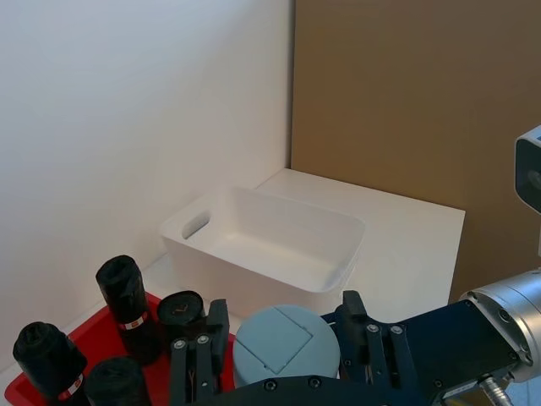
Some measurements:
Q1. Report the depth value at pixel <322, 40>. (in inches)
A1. about 31.0 in

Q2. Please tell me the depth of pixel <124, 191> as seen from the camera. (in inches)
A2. about 21.1 in

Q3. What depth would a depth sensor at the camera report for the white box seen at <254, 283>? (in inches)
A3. about 17.7 in

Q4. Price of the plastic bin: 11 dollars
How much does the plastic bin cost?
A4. The plastic bin costs 11 dollars.

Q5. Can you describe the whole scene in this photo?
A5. A black robot gripper is holding or hovering at a round pale blue-grey object in front of a white plastic bin on a white table. To the left, several black cylindrical items sit in a red container. Behind the table are a white wall and a brown panel.

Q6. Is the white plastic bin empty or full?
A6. It looks empty.

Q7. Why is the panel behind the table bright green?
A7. The panel behind the table is brown, not bright green.

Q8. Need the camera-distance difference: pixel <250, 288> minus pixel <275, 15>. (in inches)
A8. about -11.9 in

